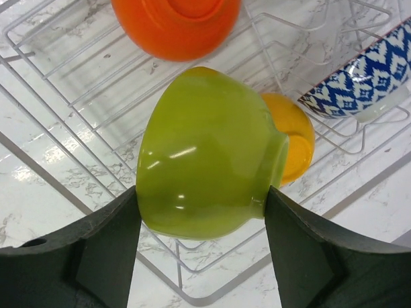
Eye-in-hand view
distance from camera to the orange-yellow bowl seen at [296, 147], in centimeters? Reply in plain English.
In this image, the depth of the orange-yellow bowl seen at [296, 147] is roughly 25.7 cm.
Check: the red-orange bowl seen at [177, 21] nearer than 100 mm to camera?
no
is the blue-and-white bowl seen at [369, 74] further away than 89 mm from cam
yes
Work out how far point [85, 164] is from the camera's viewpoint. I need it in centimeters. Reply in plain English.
The camera is separated from point [85, 164] by 28.9 cm.
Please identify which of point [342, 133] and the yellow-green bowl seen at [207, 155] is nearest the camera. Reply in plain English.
Of point [342, 133] and the yellow-green bowl seen at [207, 155], the lower depth value goes to the yellow-green bowl seen at [207, 155].
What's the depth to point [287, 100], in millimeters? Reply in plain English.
Looking through the camera, point [287, 100] is about 279 mm away.
